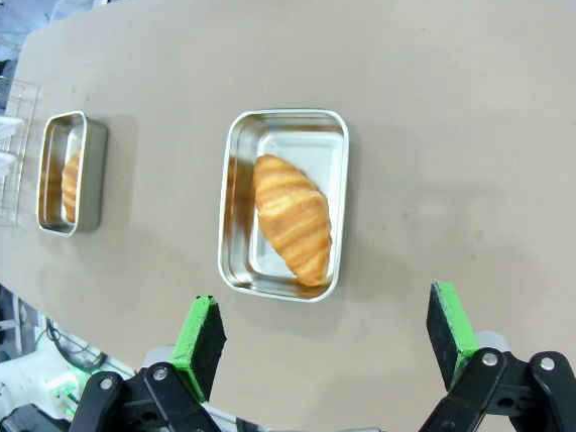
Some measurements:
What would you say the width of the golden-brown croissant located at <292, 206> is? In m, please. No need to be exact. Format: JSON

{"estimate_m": 0.07}

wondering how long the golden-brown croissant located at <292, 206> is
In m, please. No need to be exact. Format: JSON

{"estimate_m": 0.12}

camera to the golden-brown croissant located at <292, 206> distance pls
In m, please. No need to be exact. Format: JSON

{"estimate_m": 0.35}

